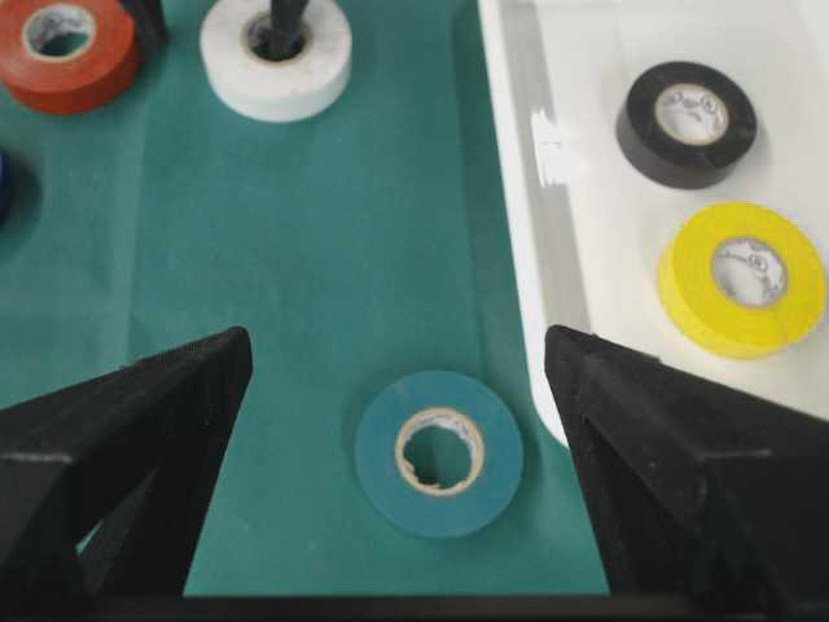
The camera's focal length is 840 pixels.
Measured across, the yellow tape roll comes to 7.2 centimetres.
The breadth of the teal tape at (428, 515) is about 6.9 centimetres.
